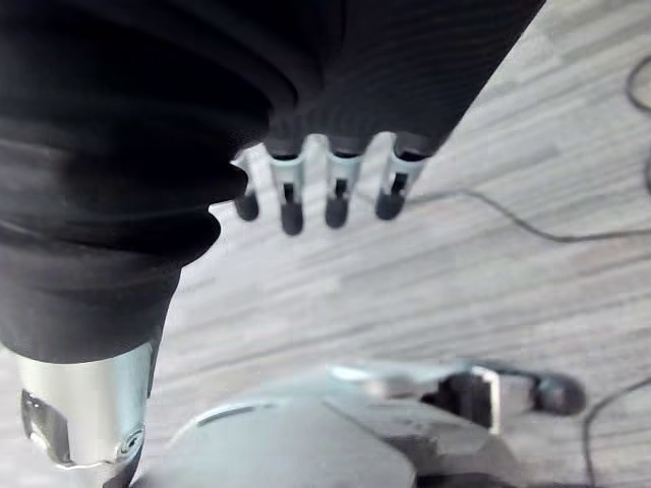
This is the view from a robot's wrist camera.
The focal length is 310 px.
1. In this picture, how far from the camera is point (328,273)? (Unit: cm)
Close to 65.9 cm.
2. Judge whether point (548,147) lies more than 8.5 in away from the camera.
yes
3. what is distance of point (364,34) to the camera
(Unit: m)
About 0.074 m.
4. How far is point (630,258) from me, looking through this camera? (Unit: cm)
It's about 45.5 cm away.
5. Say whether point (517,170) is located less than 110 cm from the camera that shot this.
yes
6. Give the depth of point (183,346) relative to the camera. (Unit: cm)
Roughly 78.7 cm from the viewpoint.
